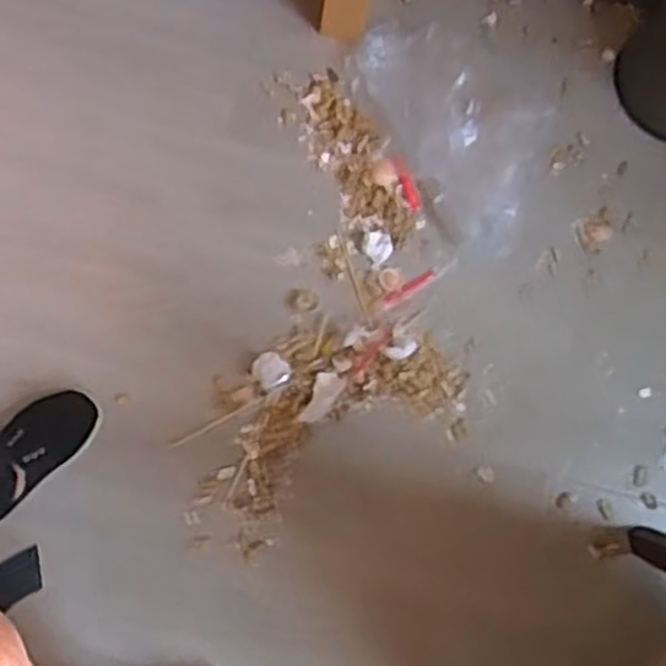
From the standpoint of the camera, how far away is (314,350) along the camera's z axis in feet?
3.960

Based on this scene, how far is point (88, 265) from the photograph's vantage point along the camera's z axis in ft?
4.224

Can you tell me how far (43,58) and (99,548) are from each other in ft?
2.639

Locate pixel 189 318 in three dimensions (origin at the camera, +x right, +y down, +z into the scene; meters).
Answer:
(-0.218, -0.023, 1.249)

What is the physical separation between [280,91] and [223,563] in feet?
2.339

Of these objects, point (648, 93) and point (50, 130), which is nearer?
point (648, 93)

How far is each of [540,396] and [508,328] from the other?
0.103 metres

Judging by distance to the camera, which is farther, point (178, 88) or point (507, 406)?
point (178, 88)

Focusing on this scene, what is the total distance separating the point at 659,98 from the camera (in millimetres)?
1200

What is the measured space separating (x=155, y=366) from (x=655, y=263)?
73.0 centimetres

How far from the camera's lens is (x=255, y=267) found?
4.135ft

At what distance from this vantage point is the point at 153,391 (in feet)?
3.987

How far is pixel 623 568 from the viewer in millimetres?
1119

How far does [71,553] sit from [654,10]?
1107 mm

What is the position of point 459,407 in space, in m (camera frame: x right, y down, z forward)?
(0.174, 0.103, 1.192)

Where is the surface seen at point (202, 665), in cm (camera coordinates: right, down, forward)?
(-17.5, 44.1, 112.9)

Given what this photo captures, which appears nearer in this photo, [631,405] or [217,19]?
[631,405]

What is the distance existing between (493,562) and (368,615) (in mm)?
180

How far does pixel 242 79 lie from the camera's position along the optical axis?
1.308 metres

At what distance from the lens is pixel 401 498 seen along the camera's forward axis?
1.180 meters

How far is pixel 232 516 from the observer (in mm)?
1174
